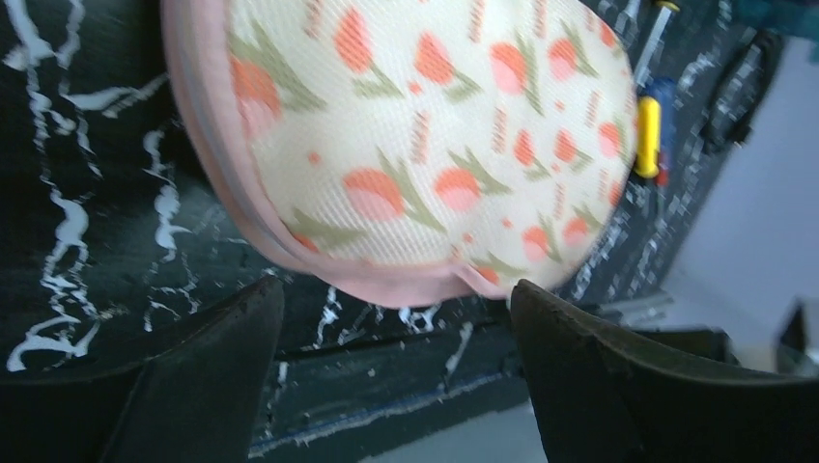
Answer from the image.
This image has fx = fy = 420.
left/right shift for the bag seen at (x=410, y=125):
Right by 6 mm.
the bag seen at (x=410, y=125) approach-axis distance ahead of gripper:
66 mm.
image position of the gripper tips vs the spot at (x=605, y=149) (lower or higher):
Lower.
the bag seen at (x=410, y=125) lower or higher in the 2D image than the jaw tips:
Higher.
